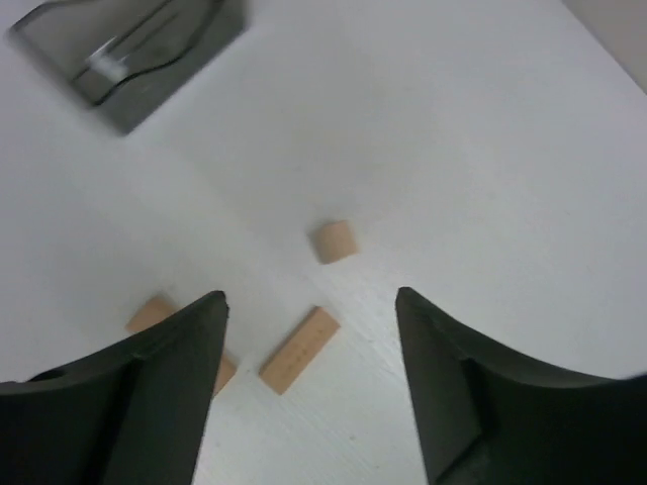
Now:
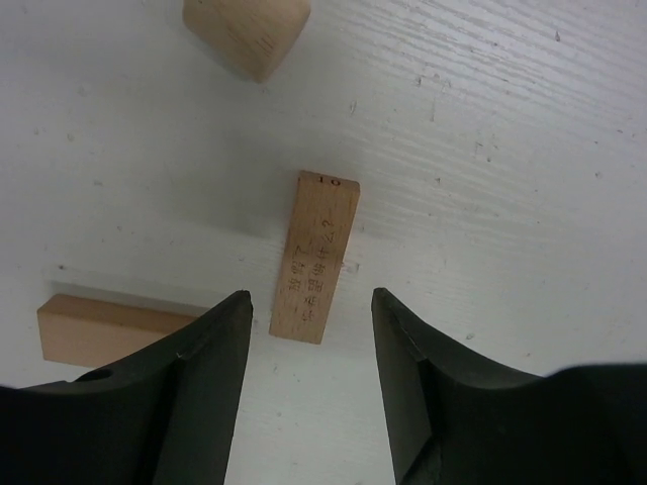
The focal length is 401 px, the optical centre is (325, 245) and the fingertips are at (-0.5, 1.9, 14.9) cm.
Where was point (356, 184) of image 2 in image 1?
[338, 324]
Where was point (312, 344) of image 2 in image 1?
[277, 393]
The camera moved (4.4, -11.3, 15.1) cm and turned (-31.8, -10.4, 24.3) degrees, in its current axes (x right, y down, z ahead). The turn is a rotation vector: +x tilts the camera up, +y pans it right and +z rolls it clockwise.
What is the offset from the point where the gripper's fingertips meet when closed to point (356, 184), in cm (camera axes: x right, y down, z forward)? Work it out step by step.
In image 1: (338, 324)
Lens distortion: small
With the camera's turn undone = (338, 324) rotated by (31.8, 10.4, -24.3) degrees = (398, 69)
Parallax in y = 69 - 184 = -115 px
Pixels from centre = 69 - 245 = -176 px
Depth = (focal length * move down - pixels from centre * move ahead) / parallax = (401 * (-11.3) - (-176) * 15.1) / (-115) = (-4531.3 - (-2657.6)) / (-115) = -1873.7 / (-115) = 16.3 cm
Right of the camera = (x - centre x) * depth / focal length = (356 - 325) * 16.3 / 401 = 1.3 cm
Down from the camera = (y - centre y) * depth / focal length = (184 - 245) * 16.3 / 401 = -2.5 cm
From the fingertips = (right, down, depth) - fingertips = (1.3, -2.5, 16.3) - (-0.5, 1.9, 14.9) = (1.8, -4.4, 1.4) cm
If I closed now, would that point be between the fingertips? no
